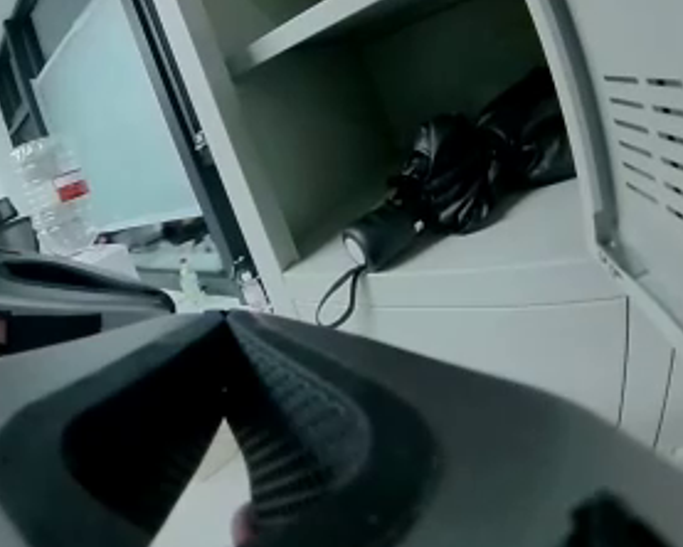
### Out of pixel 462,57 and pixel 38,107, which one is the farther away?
pixel 38,107

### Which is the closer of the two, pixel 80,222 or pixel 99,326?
pixel 99,326

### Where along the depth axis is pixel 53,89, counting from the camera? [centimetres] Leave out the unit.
180.4

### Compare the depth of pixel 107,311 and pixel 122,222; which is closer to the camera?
pixel 107,311

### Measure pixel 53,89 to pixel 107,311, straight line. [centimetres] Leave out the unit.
274.0

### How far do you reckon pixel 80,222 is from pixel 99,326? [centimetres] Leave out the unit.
125.2

